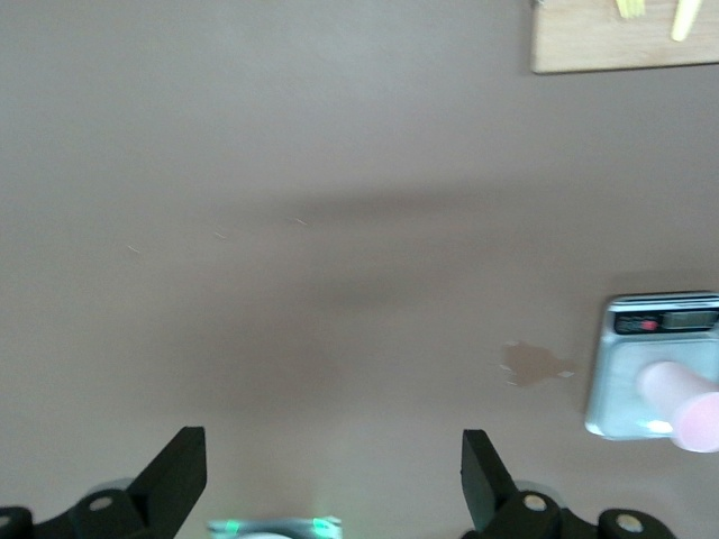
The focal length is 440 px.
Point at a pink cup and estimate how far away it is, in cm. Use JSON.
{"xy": [685, 398], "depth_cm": 47.1}
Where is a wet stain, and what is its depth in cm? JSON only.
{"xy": [530, 364], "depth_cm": 57.2}
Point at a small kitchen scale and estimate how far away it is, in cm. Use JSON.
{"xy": [655, 328], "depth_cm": 52.5}
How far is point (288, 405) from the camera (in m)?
0.59
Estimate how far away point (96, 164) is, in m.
0.47
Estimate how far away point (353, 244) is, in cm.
50.9
